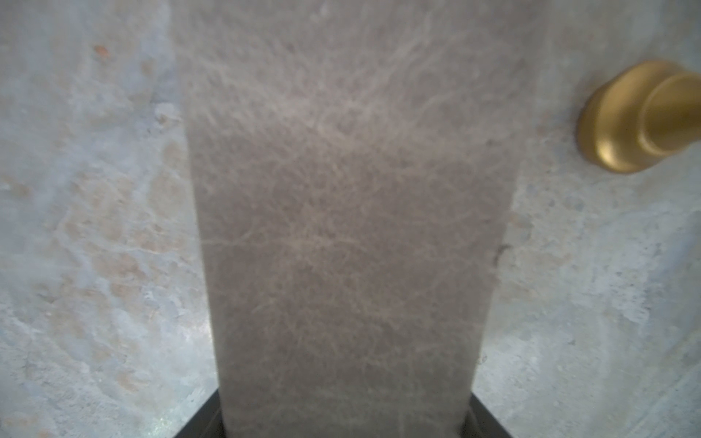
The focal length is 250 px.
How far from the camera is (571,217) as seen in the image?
3.53 inches

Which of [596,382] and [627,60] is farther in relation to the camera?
[596,382]

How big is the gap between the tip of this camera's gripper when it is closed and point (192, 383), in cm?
6.6

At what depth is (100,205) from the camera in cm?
8.4

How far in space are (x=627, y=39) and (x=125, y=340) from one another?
0.199 metres

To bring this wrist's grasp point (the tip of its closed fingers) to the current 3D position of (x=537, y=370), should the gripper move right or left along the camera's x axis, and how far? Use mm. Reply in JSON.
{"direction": "right", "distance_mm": 87}

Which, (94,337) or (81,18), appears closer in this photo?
(81,18)

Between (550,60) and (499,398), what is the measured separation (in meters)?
0.126

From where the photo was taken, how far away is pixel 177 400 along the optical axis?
108mm

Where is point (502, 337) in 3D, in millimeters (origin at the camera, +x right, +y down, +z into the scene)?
(68, 43, 103)

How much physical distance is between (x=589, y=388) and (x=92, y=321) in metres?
0.216

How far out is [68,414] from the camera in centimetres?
10.8

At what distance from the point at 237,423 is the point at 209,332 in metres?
0.047

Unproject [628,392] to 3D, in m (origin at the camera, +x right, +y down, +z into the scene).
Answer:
(0.134, 0.071, 0.114)

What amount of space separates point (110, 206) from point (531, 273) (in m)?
0.155

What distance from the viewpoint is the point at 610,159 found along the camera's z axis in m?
0.075

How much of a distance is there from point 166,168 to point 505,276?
0.419 ft

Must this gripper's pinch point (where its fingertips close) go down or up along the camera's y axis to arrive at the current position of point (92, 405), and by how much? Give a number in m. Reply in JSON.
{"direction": "down", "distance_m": 0.021}

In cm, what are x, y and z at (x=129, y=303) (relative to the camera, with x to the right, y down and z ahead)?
(-8.1, 2.7, 9.4)

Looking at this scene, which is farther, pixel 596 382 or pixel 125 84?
pixel 596 382

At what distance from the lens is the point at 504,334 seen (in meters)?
0.103

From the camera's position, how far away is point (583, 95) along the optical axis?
7.8cm

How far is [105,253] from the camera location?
89mm

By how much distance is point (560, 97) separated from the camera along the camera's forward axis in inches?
3.07

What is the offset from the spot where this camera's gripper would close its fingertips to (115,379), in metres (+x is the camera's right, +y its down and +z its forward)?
(-0.096, 0.009, 0.009)
